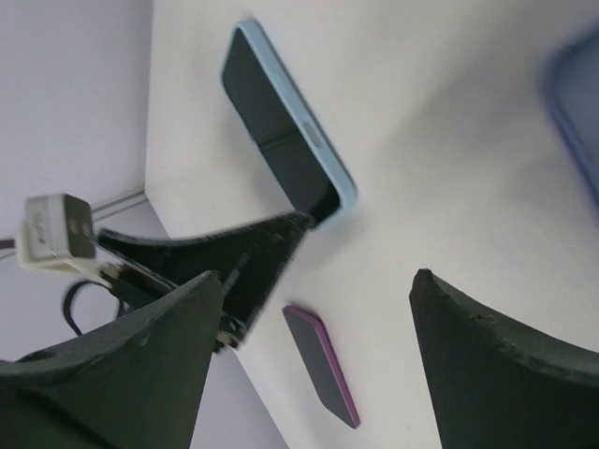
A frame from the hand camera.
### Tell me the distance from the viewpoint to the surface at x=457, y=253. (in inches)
around 8.6 in

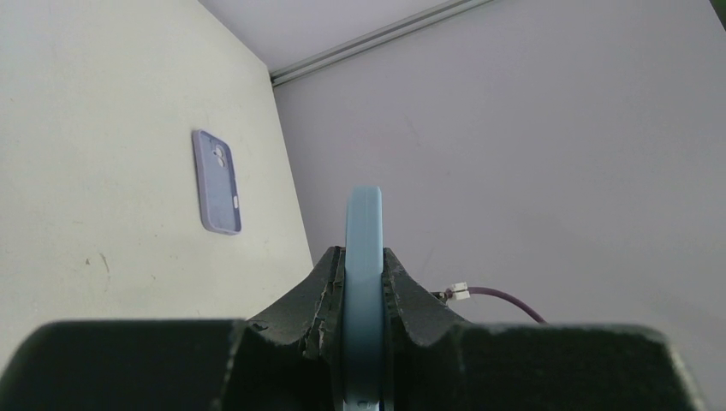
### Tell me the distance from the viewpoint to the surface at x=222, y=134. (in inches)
around 23.9 in

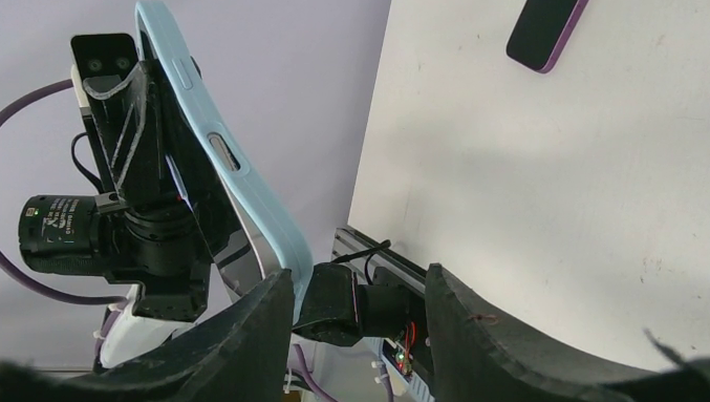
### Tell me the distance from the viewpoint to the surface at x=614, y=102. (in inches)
around 12.9 in

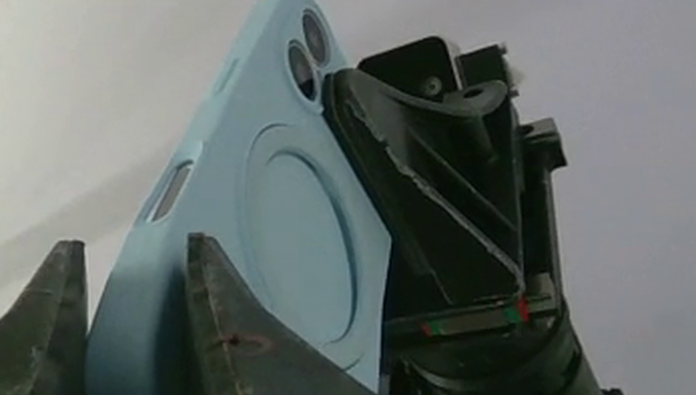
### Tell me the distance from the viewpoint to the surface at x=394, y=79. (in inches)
around 15.0 in

